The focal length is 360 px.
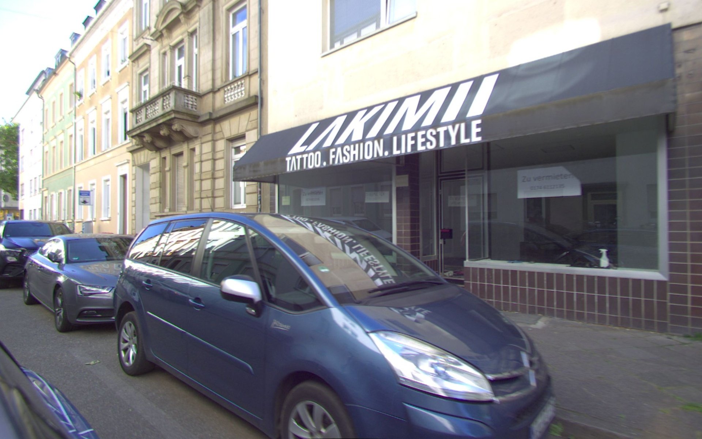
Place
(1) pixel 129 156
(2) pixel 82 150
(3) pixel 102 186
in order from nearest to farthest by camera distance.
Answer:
1. (1) pixel 129 156
2. (3) pixel 102 186
3. (2) pixel 82 150

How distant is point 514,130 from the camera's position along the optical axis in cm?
446

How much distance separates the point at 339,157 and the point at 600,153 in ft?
24.1

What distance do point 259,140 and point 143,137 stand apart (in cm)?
700

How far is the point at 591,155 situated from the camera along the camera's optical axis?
9669mm

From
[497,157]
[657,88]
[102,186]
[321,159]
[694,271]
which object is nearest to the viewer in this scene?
[657,88]

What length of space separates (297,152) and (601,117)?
15.9ft

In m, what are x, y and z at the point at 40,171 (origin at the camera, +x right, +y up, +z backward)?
(-24.83, 3.69, -29.68)

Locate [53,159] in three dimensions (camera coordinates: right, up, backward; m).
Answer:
(-21.53, 4.21, -26.90)

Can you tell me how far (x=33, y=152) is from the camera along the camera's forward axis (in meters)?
31.8

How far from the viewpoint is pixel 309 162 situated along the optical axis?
6803 mm

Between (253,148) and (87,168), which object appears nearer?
(253,148)

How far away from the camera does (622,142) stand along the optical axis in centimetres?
832

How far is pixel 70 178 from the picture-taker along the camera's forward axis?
23392mm

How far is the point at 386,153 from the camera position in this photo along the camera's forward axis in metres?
5.63

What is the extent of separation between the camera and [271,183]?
9508mm

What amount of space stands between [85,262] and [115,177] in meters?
13.9

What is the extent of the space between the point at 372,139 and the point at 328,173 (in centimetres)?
498

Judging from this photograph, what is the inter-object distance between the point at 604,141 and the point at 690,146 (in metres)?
4.22

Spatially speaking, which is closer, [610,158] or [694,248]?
[694,248]

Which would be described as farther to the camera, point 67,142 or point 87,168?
point 67,142

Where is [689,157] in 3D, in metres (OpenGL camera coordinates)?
(4.06, 0.70, -4.30)

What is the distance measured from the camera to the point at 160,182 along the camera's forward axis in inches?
541
